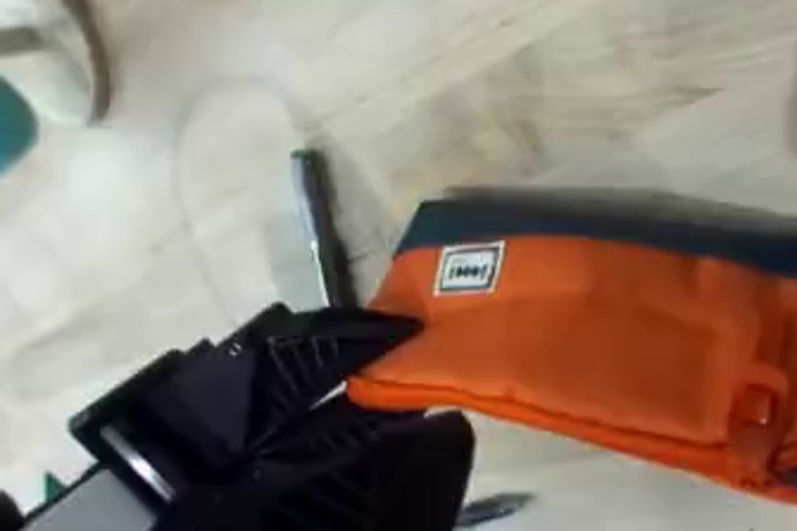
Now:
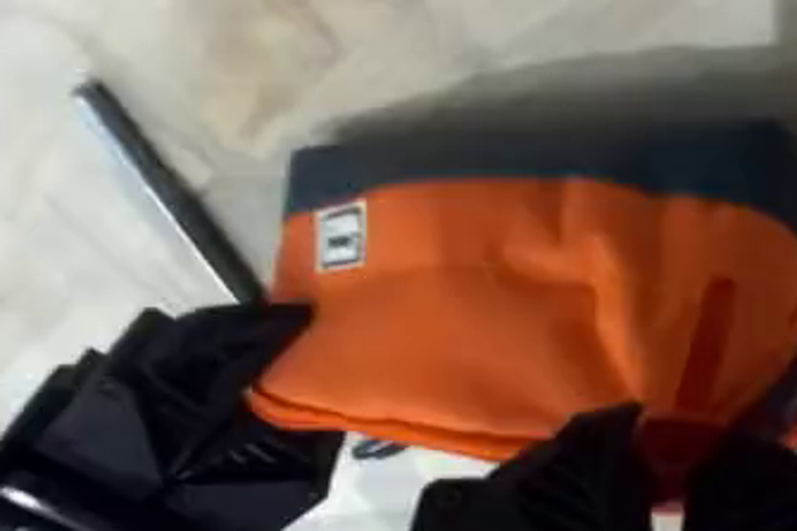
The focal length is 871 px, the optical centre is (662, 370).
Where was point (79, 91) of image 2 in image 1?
[299, 155]
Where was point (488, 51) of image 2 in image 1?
[672, 186]
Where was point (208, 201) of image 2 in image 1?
[356, 269]
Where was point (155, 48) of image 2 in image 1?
[380, 135]
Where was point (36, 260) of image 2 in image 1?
[155, 295]
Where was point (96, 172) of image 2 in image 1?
[264, 226]
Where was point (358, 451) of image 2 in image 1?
out of view
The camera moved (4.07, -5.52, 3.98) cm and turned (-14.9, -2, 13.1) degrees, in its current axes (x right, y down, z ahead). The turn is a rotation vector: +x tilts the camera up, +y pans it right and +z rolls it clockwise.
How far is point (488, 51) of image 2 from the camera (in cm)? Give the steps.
Same point in image 1: (672, 186)
Lens distortion: small
Without the rotation = (672, 186) rotated by (14.9, 2, -13.1) degrees = (631, -69)
Parallax in x = 631 - 488 = 143 px
Pixels from centre = 631 - 662 = -31 px
Depth = (focal length * move right - pixels from centre * move ahead) / parallax = (871 * 4.07 - (-31) * 3.98) / 143 = (3544.97 - (-123.38)) / 143 = 3668.35 / 143 = 25.7 cm
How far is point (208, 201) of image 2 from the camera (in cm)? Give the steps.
Same point in image 1: (356, 269)
Lens distortion: small
Without the rotation = (356, 269) rotated by (14.9, 2, -13.1) degrees = (332, 106)
Parallax in x = 332 - 208 = 124 px
Pixels from centre = 332 - 662 = -330 px
Depth = (focal length * move right - pixels from centre * move ahead) / parallax = (871 * 4.07 - (-330) * 3.98) / 124 = (3544.97 - (-1313.4)) / 124 = 4858.37 / 124 = 39.2 cm
